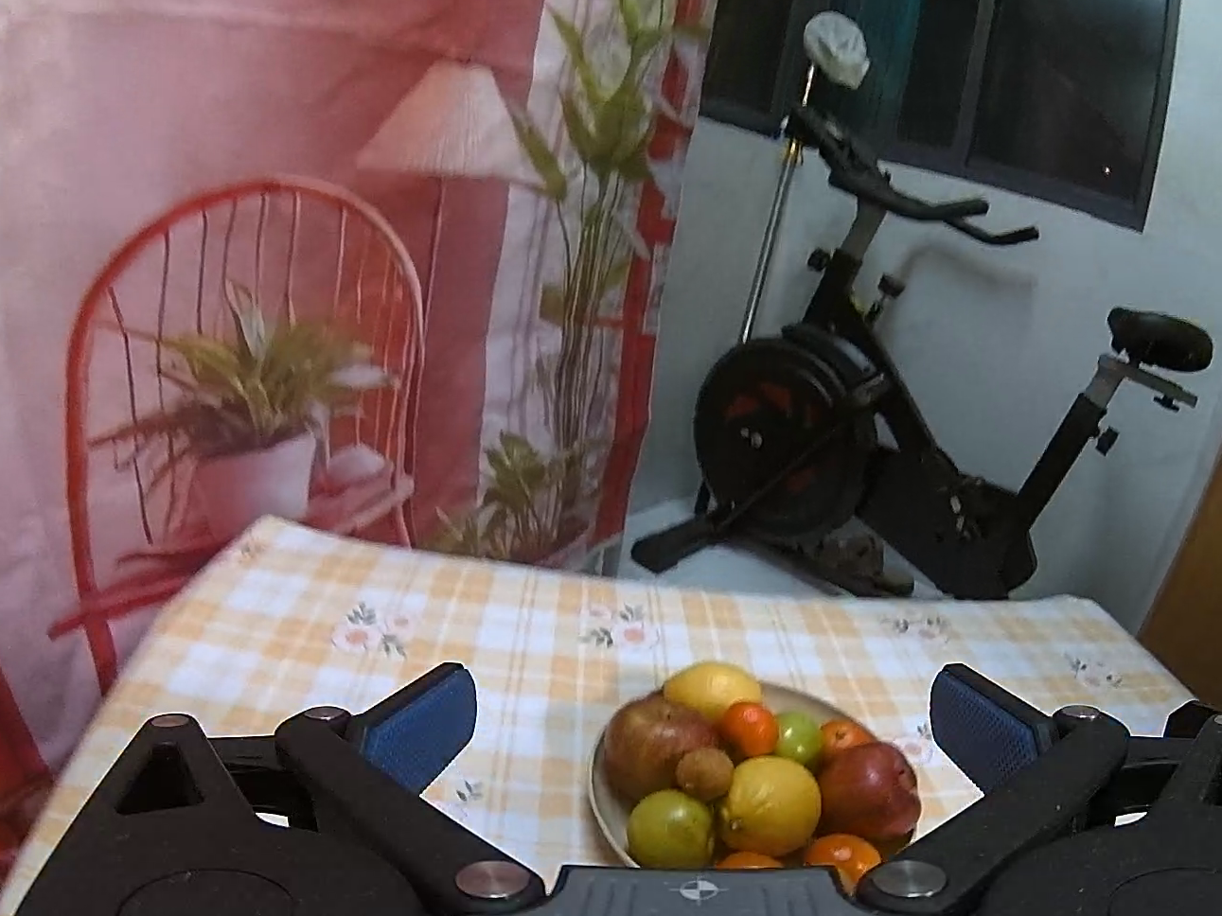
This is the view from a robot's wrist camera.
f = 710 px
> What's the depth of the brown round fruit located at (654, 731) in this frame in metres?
Maybe 0.371m.
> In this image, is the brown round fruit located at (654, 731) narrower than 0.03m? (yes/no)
No
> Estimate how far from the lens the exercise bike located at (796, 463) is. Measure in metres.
Roughly 1.549m.
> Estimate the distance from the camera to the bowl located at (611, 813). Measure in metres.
0.361m from the camera.
